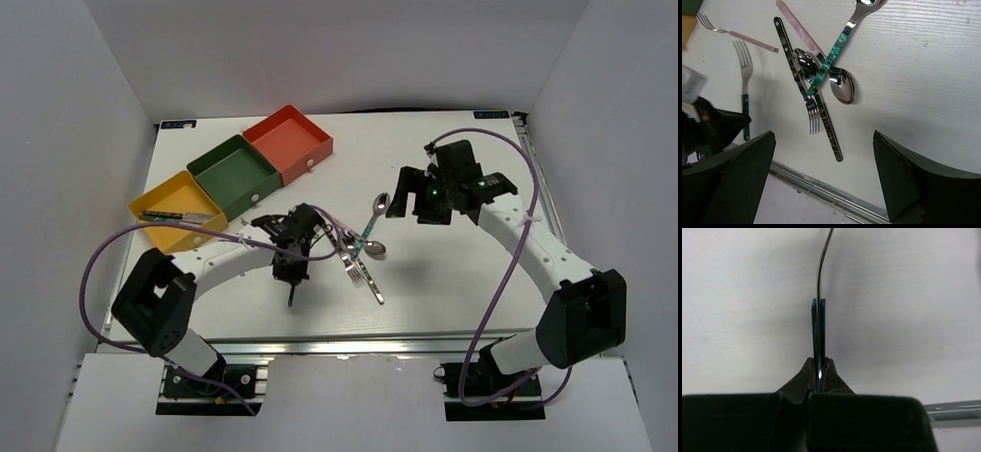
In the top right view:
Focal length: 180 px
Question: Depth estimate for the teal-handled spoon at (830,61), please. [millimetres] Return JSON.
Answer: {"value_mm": 280}

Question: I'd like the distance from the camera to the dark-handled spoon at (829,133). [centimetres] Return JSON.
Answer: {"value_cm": 33.1}

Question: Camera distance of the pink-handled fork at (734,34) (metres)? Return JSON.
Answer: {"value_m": 0.374}

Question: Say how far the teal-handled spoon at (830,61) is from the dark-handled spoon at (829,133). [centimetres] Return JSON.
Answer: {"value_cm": 12.6}

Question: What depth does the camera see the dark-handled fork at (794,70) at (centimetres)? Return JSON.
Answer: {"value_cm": 32.2}

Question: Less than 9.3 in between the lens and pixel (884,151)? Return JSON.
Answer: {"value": true}

